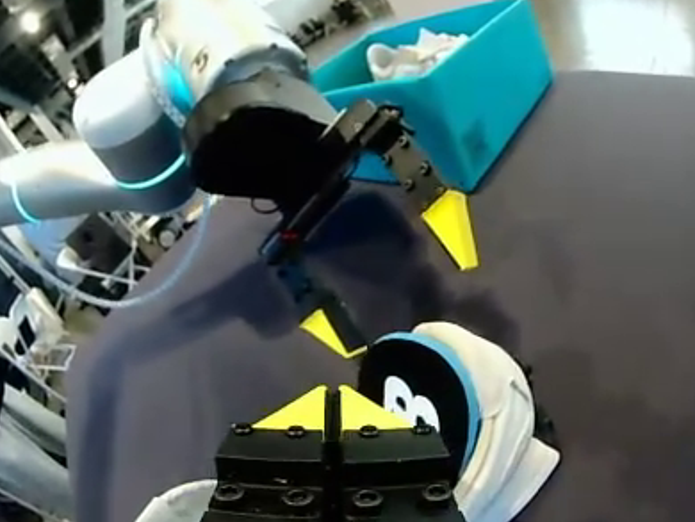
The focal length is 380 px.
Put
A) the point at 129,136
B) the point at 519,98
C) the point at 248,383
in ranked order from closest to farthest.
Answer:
1. the point at 129,136
2. the point at 248,383
3. the point at 519,98

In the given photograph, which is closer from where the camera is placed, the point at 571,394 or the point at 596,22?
the point at 571,394

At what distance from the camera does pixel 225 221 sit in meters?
0.693

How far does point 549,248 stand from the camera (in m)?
0.288

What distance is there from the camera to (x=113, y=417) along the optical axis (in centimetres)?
42.9

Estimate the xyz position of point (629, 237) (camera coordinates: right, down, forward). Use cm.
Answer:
(23.4, -1.7, 24.6)

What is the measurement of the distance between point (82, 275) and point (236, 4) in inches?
103.79

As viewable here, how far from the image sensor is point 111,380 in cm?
50.5

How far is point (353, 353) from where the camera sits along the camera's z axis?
0.728ft

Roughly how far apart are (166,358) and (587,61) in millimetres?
3061

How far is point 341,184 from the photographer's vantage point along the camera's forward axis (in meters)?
0.235

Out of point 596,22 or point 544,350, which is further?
point 596,22

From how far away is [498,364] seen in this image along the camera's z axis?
0.470 feet

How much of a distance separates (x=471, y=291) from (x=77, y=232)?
2.642 metres

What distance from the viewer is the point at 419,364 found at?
14.4 centimetres

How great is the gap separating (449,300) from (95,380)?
61.2 cm

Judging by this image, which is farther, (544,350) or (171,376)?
(171,376)

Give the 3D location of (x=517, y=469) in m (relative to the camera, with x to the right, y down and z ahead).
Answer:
(0.084, 0.102, 0.150)

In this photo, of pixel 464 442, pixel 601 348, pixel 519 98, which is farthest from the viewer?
pixel 519 98

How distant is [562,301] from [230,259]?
471mm

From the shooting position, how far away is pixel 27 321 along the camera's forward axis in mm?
2419

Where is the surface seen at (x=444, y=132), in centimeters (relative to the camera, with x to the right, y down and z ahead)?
(9.8, -12.8, 35.2)

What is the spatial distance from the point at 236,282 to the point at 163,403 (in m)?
0.197
